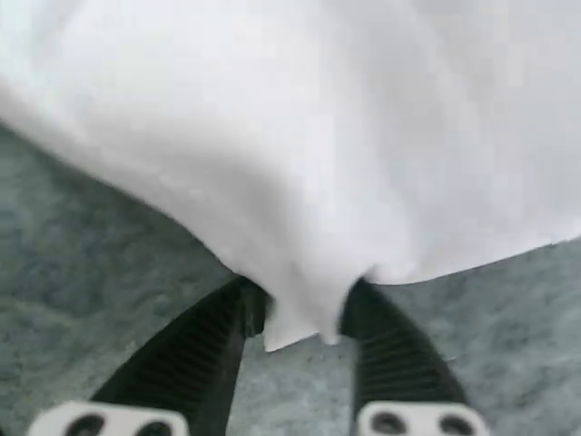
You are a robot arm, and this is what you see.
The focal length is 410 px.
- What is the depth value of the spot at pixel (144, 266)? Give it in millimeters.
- The spot at pixel (144, 266) sits about 117 millimeters away.
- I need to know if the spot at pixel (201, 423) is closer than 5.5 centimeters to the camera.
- no
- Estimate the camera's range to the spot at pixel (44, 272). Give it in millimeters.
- It's roughly 117 millimeters from the lens.
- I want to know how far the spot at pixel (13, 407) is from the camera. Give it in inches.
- That's 5.5 inches.
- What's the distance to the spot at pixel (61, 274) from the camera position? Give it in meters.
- Its depth is about 0.117 meters.
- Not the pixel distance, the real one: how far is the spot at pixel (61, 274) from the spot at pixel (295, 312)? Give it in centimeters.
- About 6.9 centimeters, straight-line.
